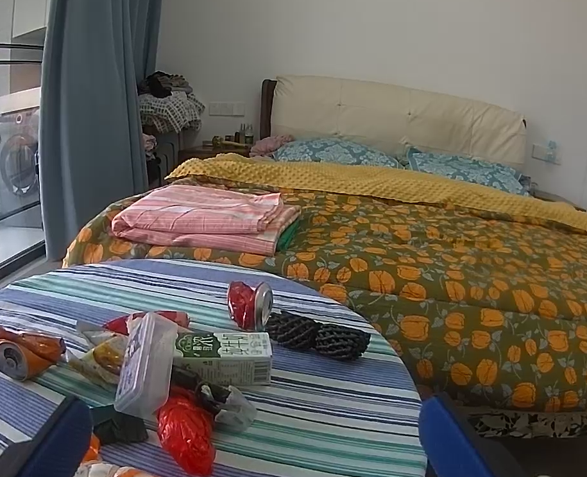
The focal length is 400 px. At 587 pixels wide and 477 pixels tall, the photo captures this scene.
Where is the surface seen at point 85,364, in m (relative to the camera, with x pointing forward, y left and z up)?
(0.339, 0.207, -0.121)

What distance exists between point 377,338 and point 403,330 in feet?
0.44

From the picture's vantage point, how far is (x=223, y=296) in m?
0.59

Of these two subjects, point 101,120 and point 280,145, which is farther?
point 280,145

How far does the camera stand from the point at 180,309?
0.54m

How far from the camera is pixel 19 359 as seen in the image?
337 millimetres

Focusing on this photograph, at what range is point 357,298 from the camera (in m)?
0.66

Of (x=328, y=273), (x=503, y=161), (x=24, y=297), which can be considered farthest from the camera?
(x=503, y=161)

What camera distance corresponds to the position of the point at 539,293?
0.68 m

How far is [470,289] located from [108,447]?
638mm

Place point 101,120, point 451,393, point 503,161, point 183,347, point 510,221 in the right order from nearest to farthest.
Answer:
point 183,347, point 451,393, point 510,221, point 101,120, point 503,161

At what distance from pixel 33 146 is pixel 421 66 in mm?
2566

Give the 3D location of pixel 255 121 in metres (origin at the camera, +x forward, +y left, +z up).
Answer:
(2.629, 0.249, 0.813)

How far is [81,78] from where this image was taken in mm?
1638

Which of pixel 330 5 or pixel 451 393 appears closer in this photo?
pixel 451 393

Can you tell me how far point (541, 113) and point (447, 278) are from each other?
2.34 metres

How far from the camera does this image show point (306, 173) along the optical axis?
1.36 m

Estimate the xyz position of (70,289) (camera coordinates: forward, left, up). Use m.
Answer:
(0.562, 0.360, -0.075)

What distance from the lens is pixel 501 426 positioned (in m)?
0.69

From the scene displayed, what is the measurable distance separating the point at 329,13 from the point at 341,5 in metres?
0.10

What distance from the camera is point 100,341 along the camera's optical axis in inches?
14.64

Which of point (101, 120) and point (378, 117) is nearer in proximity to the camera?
point (101, 120)

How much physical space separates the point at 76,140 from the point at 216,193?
1.20 meters
